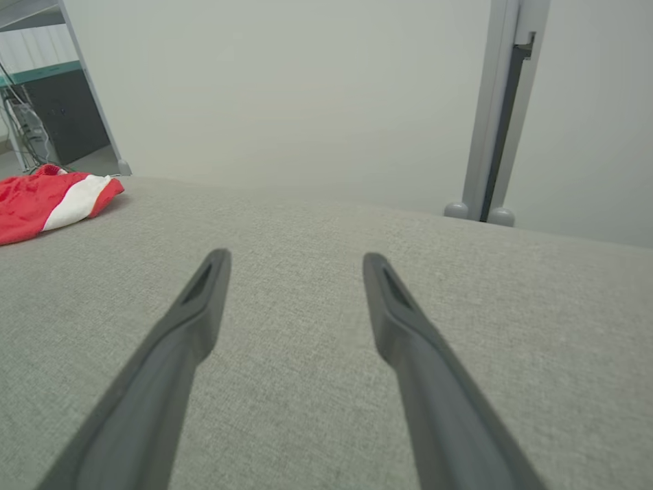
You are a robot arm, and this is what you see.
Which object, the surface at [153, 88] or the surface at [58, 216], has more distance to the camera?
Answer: the surface at [153, 88]
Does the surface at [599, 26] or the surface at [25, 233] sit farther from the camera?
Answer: the surface at [599, 26]
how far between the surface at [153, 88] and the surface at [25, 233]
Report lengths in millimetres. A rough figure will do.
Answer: 594 mm
